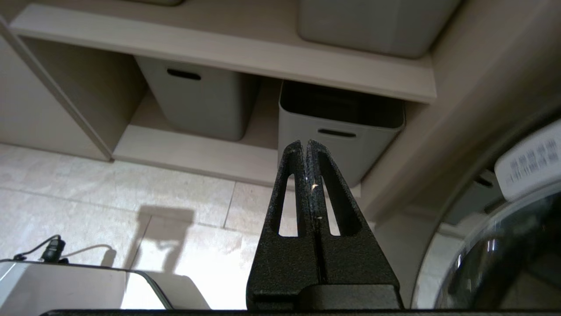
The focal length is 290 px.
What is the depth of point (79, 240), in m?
0.723
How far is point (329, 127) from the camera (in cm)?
57.1
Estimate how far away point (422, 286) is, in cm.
39.5
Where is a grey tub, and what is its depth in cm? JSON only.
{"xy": [339, 127], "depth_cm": 56.7}
